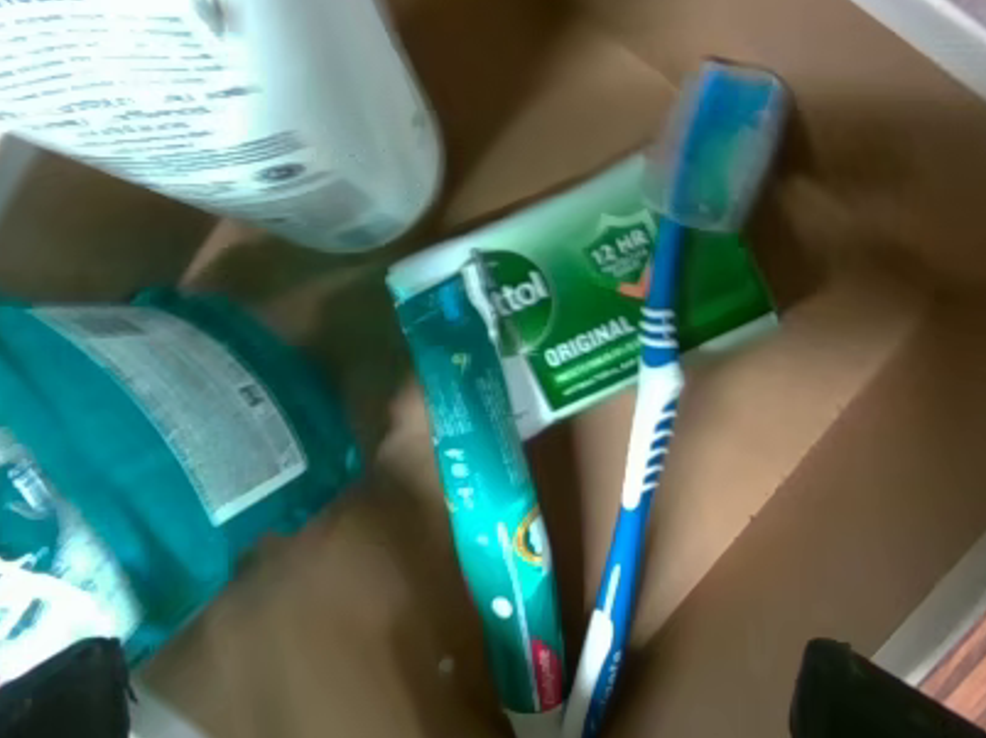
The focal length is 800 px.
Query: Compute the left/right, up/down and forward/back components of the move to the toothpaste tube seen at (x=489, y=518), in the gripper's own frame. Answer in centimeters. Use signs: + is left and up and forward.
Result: -0.7, -4.3, 9.6
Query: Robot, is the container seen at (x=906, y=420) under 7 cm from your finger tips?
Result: no
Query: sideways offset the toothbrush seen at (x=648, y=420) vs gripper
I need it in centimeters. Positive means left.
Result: -4.6
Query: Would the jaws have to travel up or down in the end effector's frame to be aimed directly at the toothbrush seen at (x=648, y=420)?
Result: down
